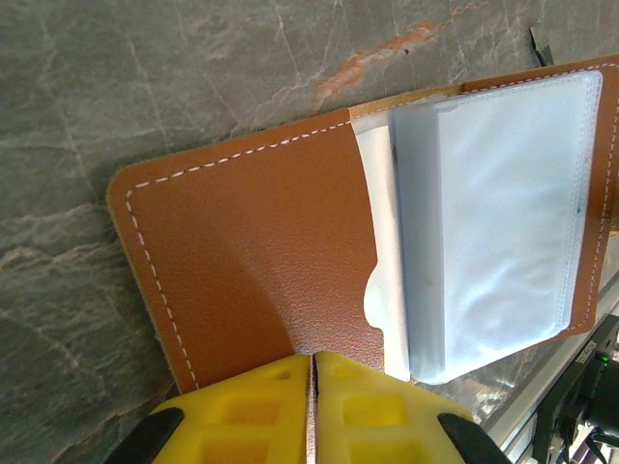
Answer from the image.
Input: Need to know how much deeper the spot at (615, 292) is than the spot at (366, 192). No need to be exact.
Output: 12 inches.
Input: Need to know how much deeper the spot at (581, 268) is than the spot at (299, 34). No need to be exact.
Output: 2 inches.
Input: Need to know how much deeper the spot at (492, 85) is than the card holder at (261, 251). No need to be exact.
Output: 1 inch.
